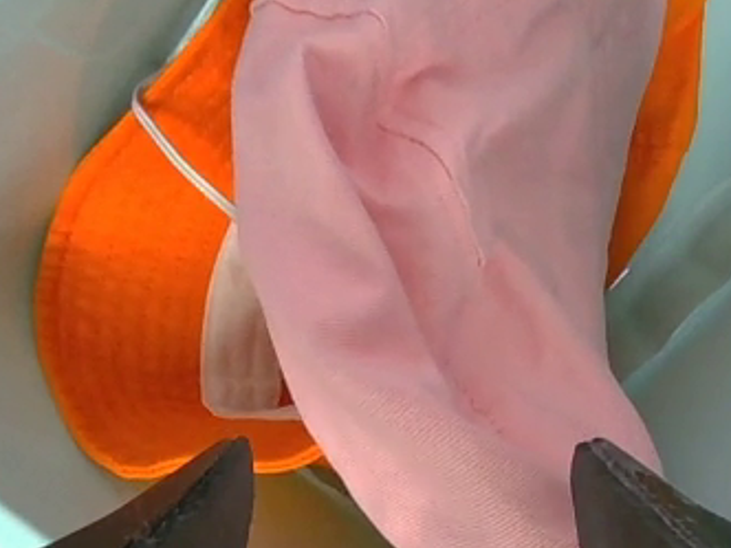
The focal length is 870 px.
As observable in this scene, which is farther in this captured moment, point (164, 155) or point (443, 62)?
point (164, 155)

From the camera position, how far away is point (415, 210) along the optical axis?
184 millimetres

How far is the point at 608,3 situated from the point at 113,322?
0.561 feet

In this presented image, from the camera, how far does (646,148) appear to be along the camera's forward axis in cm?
29.3

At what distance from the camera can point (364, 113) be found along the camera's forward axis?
7.45 inches

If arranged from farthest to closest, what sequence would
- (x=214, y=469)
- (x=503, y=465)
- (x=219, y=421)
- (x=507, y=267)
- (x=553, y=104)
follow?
(x=219, y=421) → (x=553, y=104) → (x=507, y=267) → (x=503, y=465) → (x=214, y=469)

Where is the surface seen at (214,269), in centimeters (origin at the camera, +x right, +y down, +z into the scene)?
(-4.6, -0.1, 26.6)

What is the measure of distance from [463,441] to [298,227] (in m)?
0.054

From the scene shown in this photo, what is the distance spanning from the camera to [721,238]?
295 millimetres

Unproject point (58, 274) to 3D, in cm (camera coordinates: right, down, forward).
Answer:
(-9.2, 0.0, 26.6)

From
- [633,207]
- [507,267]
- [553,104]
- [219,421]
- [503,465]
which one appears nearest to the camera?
[503,465]

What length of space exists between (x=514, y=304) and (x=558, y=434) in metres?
0.030

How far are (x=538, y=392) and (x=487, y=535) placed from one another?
3.0 centimetres

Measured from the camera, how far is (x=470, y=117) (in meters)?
0.196

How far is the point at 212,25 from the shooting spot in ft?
0.826

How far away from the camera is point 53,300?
0.265 metres

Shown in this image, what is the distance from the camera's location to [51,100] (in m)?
0.222

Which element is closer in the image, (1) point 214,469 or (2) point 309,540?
(1) point 214,469

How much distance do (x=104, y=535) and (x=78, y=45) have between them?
15.2 cm

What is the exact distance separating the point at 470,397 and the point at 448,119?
64mm

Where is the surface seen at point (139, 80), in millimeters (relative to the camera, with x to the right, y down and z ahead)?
(-65, -55, 256)

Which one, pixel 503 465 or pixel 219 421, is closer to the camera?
pixel 503 465

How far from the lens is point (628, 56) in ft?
0.800
